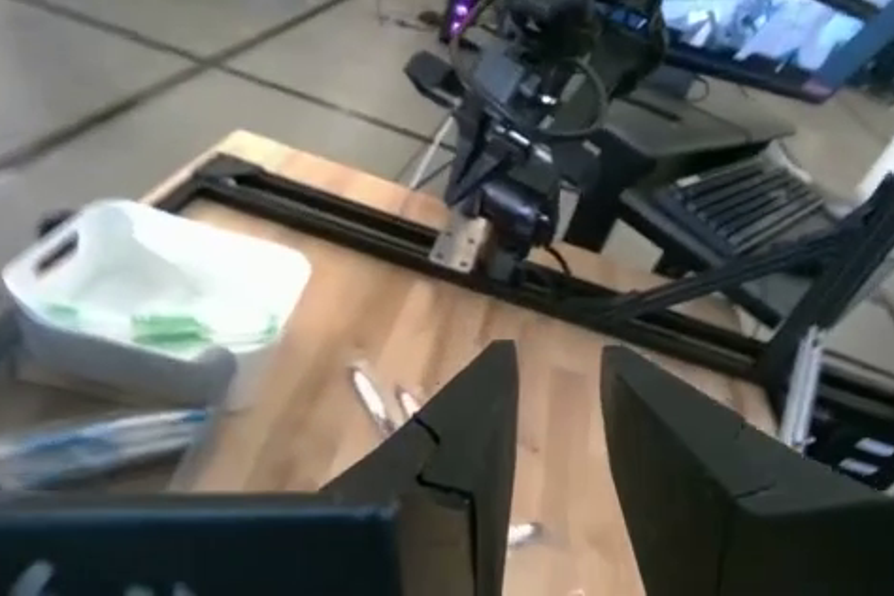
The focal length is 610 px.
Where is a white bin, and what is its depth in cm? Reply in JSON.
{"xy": [129, 263], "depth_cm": 56.7}
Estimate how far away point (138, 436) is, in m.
0.429
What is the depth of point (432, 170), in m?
2.731
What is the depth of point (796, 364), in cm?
71.6
